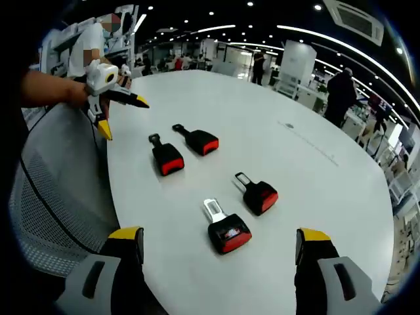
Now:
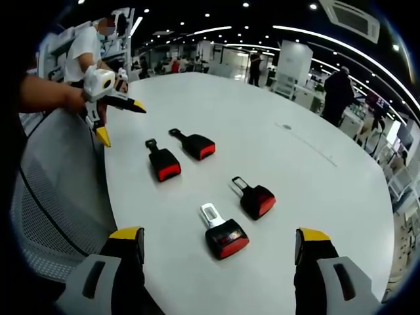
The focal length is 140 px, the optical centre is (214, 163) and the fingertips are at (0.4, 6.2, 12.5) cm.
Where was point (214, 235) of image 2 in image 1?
[216, 229]
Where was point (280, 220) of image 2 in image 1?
[283, 216]
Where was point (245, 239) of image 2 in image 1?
[248, 234]
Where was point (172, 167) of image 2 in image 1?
[175, 162]
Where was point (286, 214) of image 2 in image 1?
[289, 210]
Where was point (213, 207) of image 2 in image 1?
[216, 201]
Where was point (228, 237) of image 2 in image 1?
[230, 232]
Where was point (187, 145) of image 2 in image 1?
[190, 140]
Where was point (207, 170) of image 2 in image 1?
[210, 165]
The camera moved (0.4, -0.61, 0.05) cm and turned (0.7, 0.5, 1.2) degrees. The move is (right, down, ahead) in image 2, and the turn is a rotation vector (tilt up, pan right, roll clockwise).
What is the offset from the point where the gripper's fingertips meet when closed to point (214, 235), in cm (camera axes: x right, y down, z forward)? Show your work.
Same point in image 1: (216, 229)
Lens distortion: small
With the camera's turn undone = (216, 229) rotated by (-0.7, -0.5, -1.2) degrees = (216, 231)
Shift in y = 231 - 235 = -4 px, too small to triangulate
Estimated depth: about 17.4 cm
Right of the camera: about 0.0 cm
Down from the camera: about 9.9 cm
From the fingertips = (right, down, depth) - fingertips = (0.0, 9.9, 17.4) - (0.4, 6.2, 12.5) = (-0.4, 3.7, 4.9) cm
Between the fingers? no
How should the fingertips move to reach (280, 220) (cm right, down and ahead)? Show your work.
Same point in image 1: (283, 216)
Lens distortion: too large to triangulate
Estimated depth: about 21.7 cm
Right of the camera: about 11.9 cm
Down from the camera: about 10.4 cm
From the fingertips = (right, down, depth) - fingertips = (11.9, 10.4, 21.7) - (0.4, 6.2, 12.5) = (11.5, 4.2, 9.2) cm
Between the fingers? no
